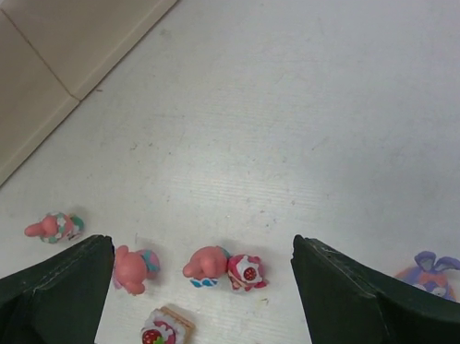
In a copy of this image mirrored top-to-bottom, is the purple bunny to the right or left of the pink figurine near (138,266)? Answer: right
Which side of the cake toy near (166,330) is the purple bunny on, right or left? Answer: right
